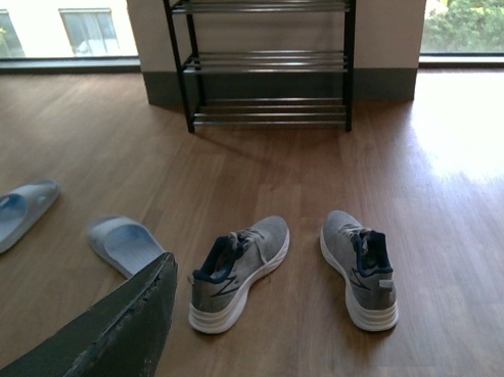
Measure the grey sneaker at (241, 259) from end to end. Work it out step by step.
Physical size ≈ 26.3 cm
Opposite edges: (191, 325), (275, 216)
Apparent size = sqrt((275 - 191)^2 + (325 - 216)^2) = 138 px
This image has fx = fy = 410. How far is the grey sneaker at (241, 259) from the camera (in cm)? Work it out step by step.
Depth = focal length * physical size / apparent size = 410 * 26.3 / 138 = 78.1 cm
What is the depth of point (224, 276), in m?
0.683
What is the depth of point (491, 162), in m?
1.107
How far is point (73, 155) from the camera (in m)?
1.159
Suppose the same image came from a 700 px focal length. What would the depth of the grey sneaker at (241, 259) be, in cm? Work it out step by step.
Depth = focal length * physical size / apparent size = 700 * 26.3 / 138 = 133.4 cm
